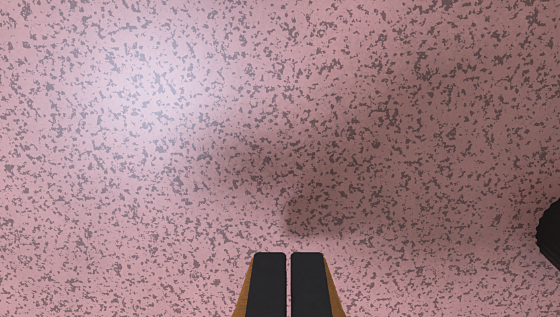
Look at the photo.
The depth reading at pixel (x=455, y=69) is 11 centimetres.
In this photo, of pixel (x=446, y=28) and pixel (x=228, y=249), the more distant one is pixel (x=228, y=249).
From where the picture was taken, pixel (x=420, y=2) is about 11 centimetres away.
